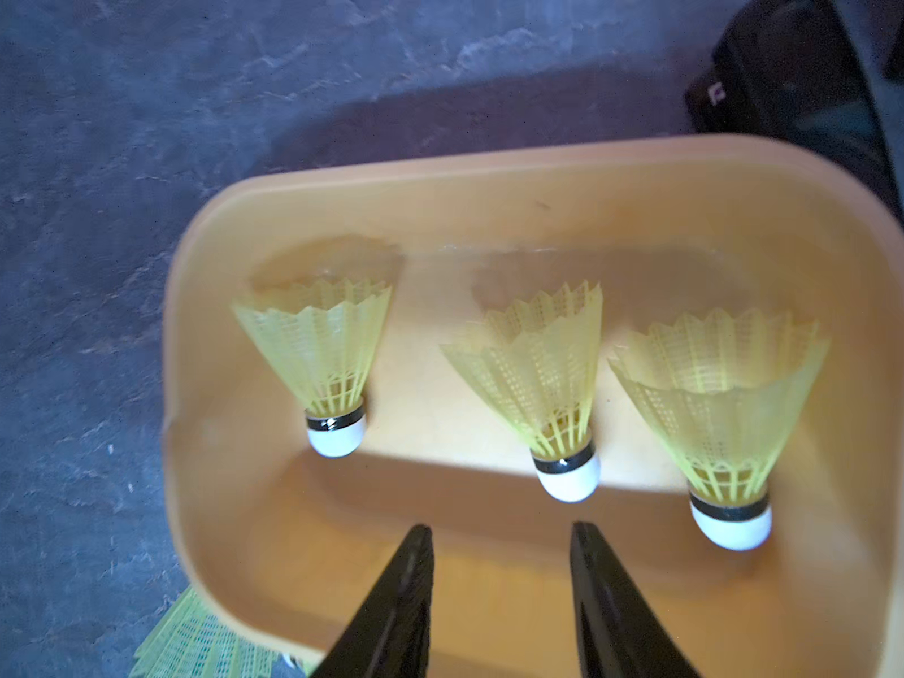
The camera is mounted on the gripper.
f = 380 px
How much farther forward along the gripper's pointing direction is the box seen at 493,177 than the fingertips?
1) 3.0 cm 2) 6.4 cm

2

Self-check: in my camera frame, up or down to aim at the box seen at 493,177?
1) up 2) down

1

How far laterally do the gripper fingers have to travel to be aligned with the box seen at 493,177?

left by 0.3 cm

